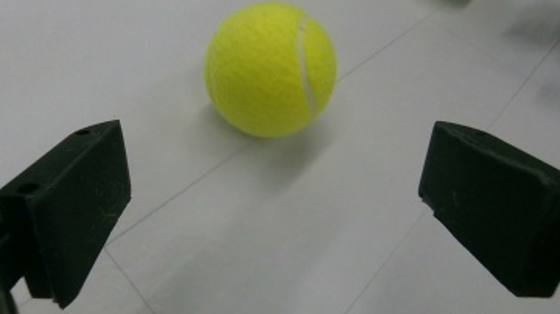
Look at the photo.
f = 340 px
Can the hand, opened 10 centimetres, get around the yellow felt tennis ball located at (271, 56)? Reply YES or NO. YES
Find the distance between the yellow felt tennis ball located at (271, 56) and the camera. 142 millimetres
